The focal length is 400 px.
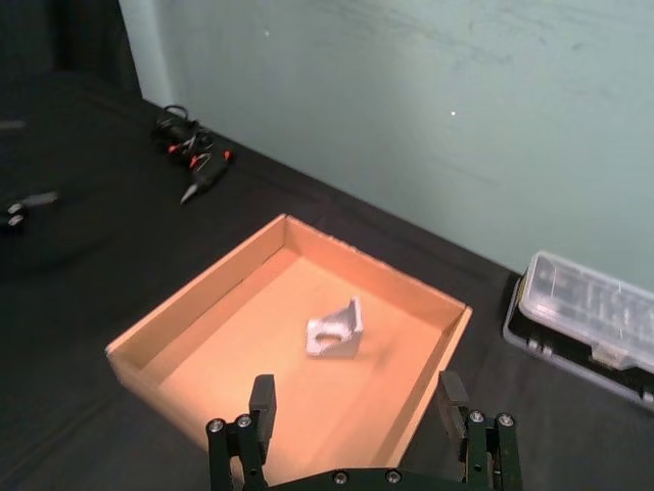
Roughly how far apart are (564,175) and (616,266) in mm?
177

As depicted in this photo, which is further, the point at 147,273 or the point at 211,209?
the point at 211,209

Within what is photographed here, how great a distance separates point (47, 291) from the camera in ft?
1.146

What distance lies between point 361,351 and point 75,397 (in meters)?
0.218

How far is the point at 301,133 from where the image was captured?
0.865 m

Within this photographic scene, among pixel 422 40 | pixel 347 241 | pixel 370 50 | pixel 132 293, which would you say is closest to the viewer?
pixel 132 293

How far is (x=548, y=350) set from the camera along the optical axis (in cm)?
35.0

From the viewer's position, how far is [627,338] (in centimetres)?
32.7

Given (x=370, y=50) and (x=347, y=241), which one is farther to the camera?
(x=370, y=50)

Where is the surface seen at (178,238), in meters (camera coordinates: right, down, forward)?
(-0.155, -0.008, 0.421)

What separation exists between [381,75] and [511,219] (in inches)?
13.35

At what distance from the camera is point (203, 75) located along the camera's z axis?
3.083 feet

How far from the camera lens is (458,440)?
0.441 ft

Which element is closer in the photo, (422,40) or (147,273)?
(147,273)

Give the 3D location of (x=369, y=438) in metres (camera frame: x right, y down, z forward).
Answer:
(0.031, 0.138, 0.288)

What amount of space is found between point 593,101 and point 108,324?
25.33 inches

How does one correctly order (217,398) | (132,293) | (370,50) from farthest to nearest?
(370,50)
(132,293)
(217,398)

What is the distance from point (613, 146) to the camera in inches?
22.06

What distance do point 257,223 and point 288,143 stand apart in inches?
19.39

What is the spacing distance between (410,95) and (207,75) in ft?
1.662

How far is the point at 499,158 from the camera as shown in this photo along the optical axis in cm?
65.8

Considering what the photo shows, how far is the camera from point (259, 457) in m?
0.124

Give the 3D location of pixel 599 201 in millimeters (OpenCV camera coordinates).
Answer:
(415, -69, 607)
